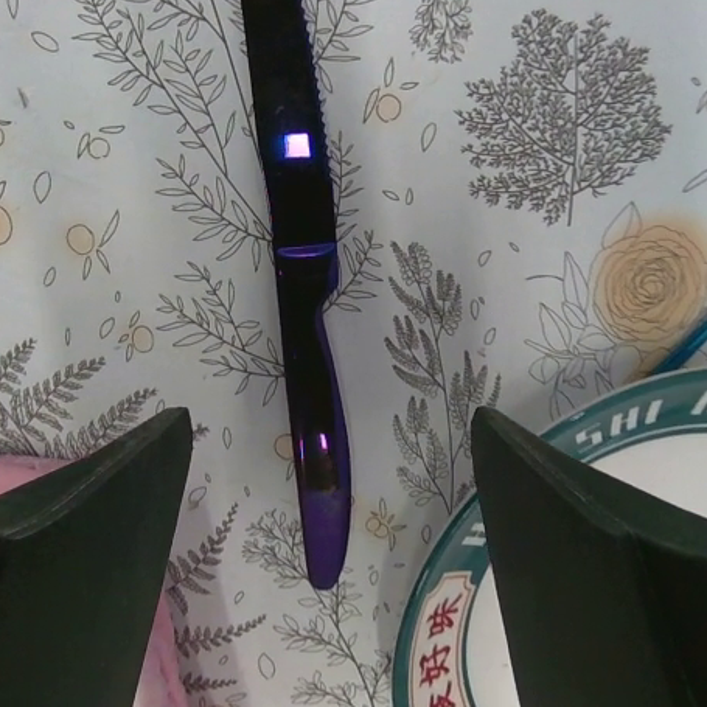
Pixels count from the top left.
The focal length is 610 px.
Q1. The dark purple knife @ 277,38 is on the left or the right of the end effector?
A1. left

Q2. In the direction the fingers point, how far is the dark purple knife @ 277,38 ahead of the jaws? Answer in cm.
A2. around 9.0 cm

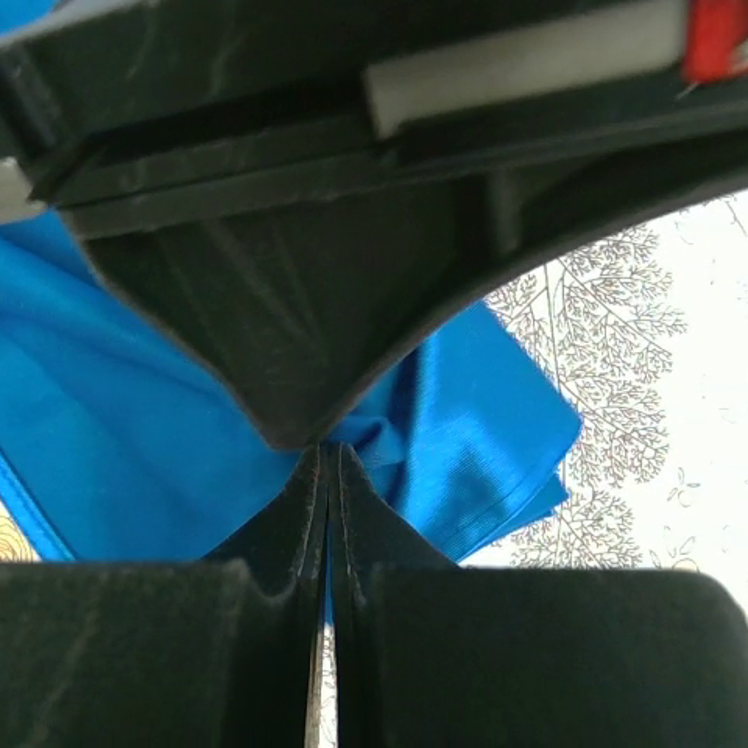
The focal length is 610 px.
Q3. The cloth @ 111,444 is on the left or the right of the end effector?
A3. left

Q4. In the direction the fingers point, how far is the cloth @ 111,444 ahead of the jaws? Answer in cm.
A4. around 2.1 cm

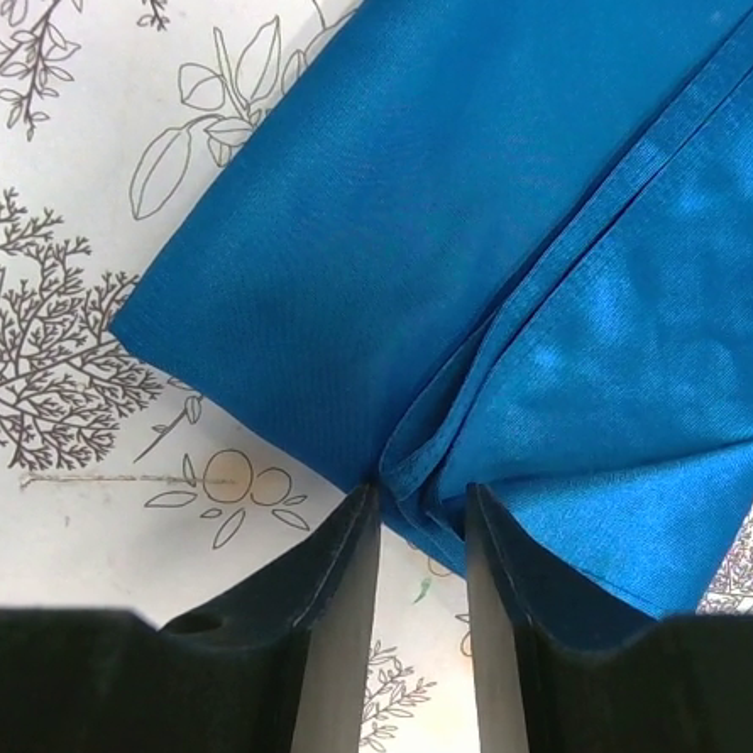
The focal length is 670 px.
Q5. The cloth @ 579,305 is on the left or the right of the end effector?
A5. right

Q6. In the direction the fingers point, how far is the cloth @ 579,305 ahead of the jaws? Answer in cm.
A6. around 4.6 cm

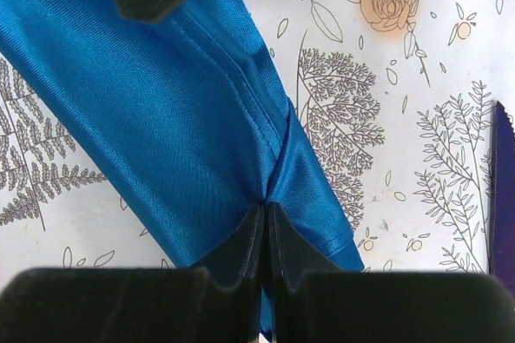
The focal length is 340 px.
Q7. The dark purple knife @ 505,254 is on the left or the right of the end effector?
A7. right

